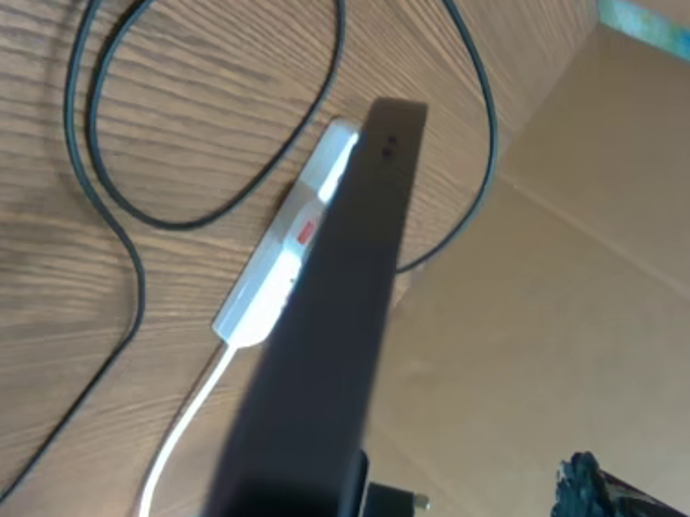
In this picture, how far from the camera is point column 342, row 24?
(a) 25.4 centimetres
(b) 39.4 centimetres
(b)
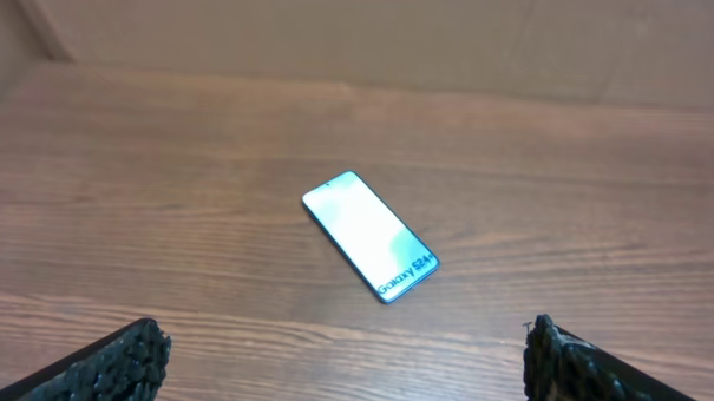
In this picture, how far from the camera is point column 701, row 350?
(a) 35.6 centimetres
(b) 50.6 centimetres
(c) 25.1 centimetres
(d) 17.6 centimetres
(a)
